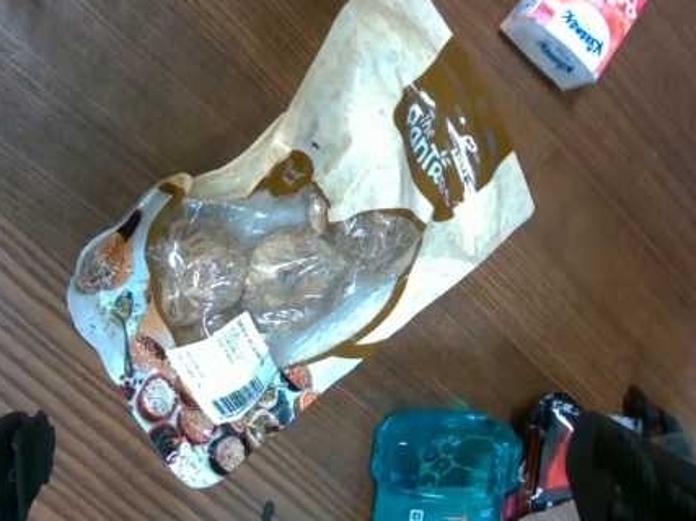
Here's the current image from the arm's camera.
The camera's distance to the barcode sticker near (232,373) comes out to 0.223m.
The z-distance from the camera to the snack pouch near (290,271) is 0.219m.
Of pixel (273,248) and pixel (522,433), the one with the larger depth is pixel (522,433).
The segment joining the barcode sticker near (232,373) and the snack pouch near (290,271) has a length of 0.051m.
